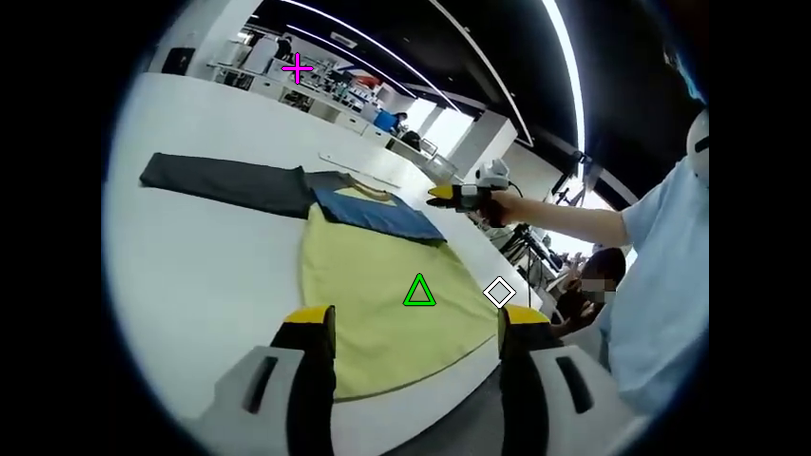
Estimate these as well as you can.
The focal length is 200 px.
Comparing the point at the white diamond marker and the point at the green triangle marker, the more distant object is the point at the white diamond marker.
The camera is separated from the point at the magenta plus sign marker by 123.8 inches.
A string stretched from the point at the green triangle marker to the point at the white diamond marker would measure 11.0 inches.
